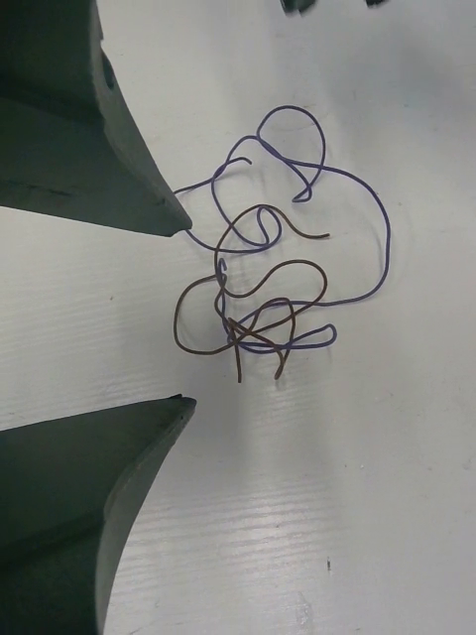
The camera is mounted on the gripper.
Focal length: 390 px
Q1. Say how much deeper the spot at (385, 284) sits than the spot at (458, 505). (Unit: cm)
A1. 3.6 cm.

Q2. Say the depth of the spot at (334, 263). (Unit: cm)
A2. 24.2 cm.

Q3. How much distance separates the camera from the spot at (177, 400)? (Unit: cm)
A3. 14.5 cm.

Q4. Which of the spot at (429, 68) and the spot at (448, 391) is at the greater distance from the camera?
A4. The spot at (429, 68).

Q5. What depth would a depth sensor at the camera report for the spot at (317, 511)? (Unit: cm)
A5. 20.0 cm.

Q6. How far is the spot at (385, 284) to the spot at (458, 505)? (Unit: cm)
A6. 12.7 cm.

